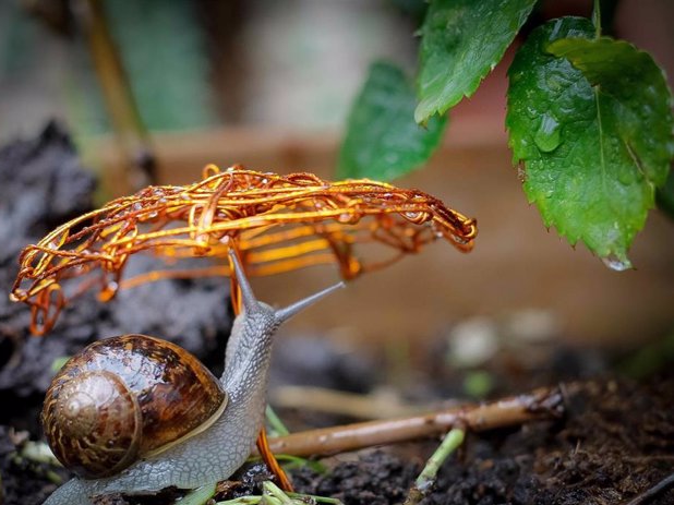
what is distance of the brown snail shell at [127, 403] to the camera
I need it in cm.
19.0 cm
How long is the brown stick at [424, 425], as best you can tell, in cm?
5.3 cm
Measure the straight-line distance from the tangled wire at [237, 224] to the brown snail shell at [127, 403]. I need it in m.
0.034 m
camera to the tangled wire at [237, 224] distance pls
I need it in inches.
7.5 in
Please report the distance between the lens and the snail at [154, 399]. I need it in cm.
19.2 cm
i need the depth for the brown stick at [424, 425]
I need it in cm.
21.1 cm
